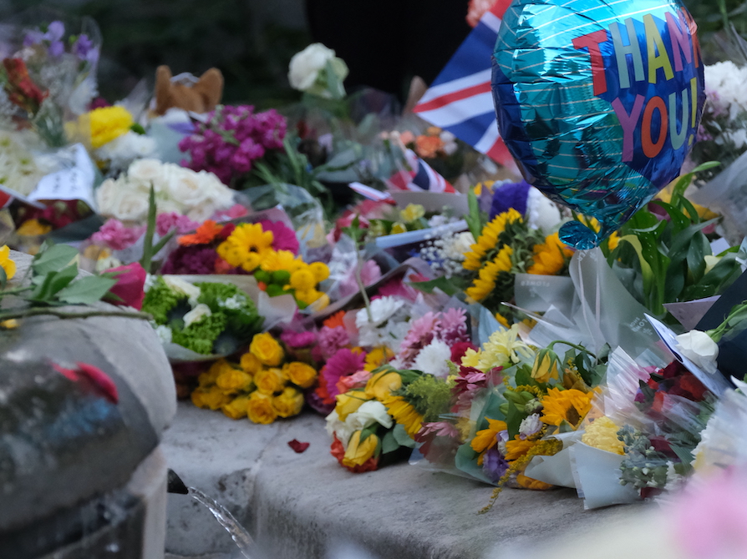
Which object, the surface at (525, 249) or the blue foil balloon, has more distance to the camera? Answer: The surface at (525, 249)
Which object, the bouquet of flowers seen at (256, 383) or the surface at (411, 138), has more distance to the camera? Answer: The surface at (411, 138)
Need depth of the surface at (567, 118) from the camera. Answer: 2.30 m
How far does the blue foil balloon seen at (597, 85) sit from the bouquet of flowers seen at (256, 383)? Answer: 1.00 m
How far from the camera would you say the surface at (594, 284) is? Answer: 2.49 m
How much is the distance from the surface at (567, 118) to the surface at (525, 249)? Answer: 0.44 m
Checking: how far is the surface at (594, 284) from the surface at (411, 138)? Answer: 1.21 m
